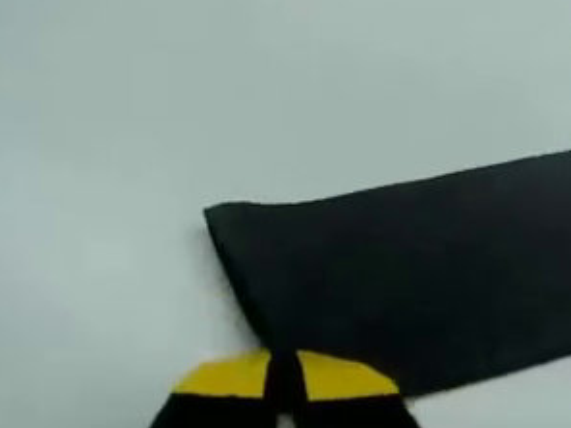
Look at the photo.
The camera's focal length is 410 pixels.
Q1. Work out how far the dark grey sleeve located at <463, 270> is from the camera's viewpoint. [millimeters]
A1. Looks like 156 mm.

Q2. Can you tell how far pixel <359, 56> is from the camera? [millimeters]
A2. It's about 266 mm away.

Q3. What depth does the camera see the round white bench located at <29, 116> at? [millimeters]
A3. That's 208 mm.

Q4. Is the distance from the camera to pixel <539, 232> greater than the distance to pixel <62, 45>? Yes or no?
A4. No

